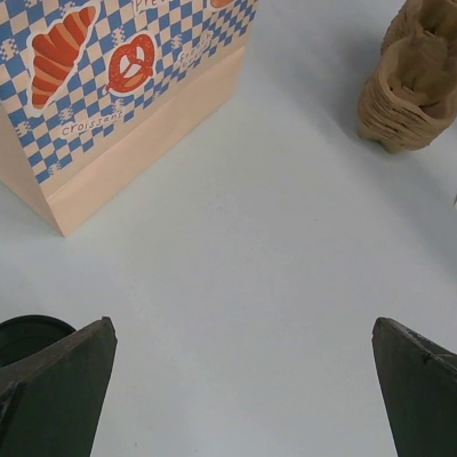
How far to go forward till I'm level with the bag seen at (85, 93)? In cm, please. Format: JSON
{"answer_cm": 23.6}

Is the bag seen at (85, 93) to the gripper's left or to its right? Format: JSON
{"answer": "left"}

